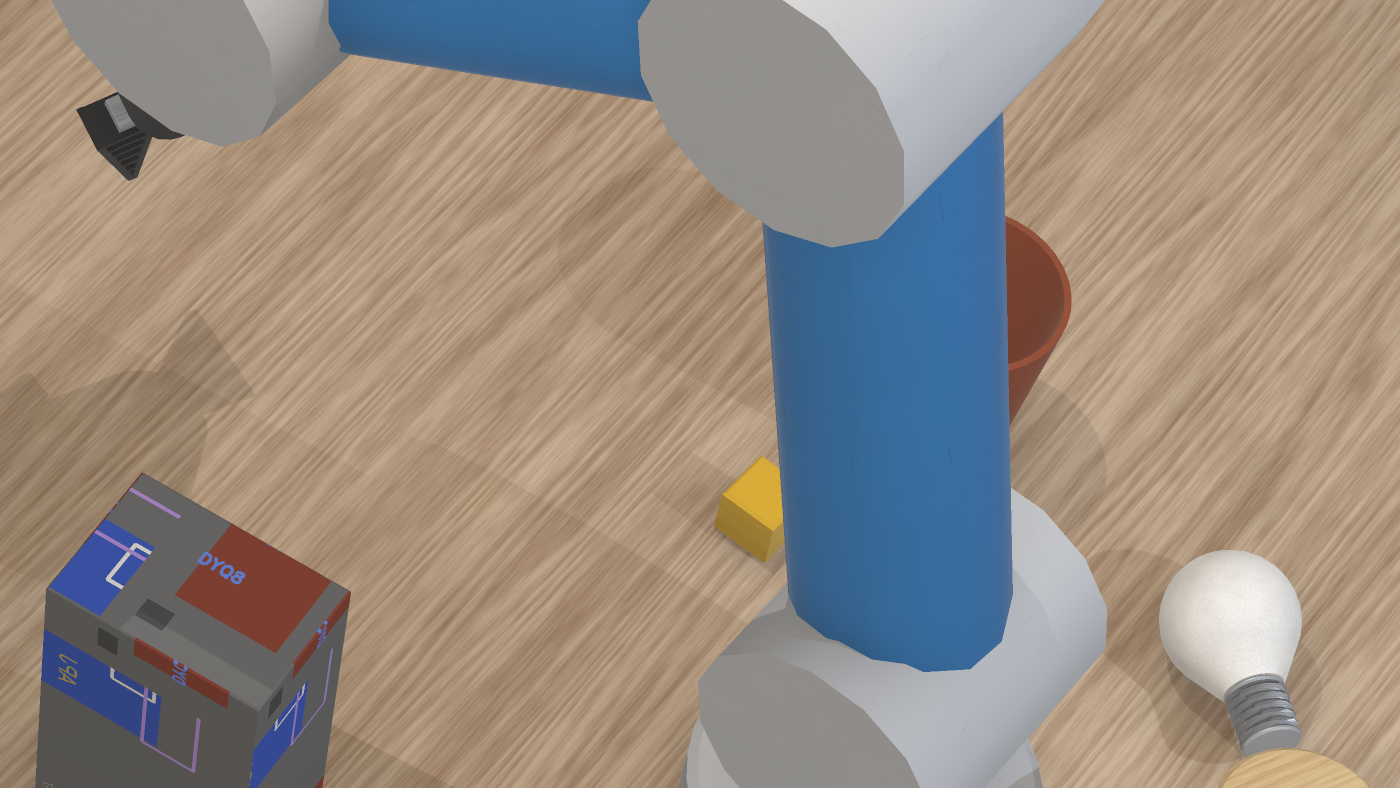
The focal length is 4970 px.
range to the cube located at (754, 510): 2.0m
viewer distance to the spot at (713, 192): 2.2m
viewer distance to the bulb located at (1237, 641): 2.0m
